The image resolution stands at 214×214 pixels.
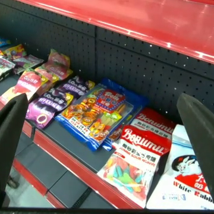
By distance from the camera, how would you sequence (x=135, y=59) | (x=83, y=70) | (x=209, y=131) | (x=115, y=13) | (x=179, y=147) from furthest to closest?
(x=83, y=70) → (x=135, y=59) → (x=179, y=147) → (x=115, y=13) → (x=209, y=131)

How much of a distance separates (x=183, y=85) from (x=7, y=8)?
804 mm

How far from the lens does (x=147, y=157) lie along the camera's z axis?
1.579 ft

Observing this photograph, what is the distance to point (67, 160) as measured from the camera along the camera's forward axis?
528mm

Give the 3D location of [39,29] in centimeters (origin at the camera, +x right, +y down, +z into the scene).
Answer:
(-28.1, -32.2, 78.8)

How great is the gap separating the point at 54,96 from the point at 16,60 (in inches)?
12.28

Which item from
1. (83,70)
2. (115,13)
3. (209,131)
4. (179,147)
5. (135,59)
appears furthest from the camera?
(83,70)

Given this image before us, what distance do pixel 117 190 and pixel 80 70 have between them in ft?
1.540

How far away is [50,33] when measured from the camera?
754mm

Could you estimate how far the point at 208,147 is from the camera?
10.0 cm

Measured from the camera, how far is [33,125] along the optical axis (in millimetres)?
581

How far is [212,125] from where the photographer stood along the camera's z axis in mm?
105

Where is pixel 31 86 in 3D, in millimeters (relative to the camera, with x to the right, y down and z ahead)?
(-264, -71, 662)

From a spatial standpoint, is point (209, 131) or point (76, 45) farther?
point (76, 45)

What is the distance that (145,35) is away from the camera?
172mm

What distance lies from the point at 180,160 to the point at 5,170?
18.02 inches

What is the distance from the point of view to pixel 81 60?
73.3cm

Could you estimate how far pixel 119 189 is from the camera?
1.529ft

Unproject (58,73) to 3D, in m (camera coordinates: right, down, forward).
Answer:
(-0.185, -0.128, 0.737)

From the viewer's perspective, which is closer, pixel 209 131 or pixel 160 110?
pixel 209 131

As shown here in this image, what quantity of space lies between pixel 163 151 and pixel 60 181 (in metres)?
0.571

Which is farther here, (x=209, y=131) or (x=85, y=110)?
(x=85, y=110)

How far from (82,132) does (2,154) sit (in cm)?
45.2
